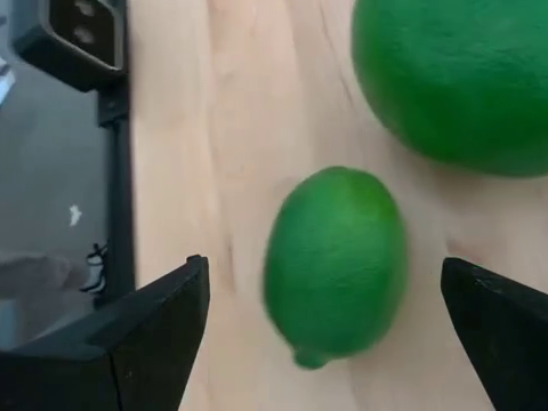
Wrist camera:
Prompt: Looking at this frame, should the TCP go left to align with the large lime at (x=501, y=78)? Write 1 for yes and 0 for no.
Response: 0

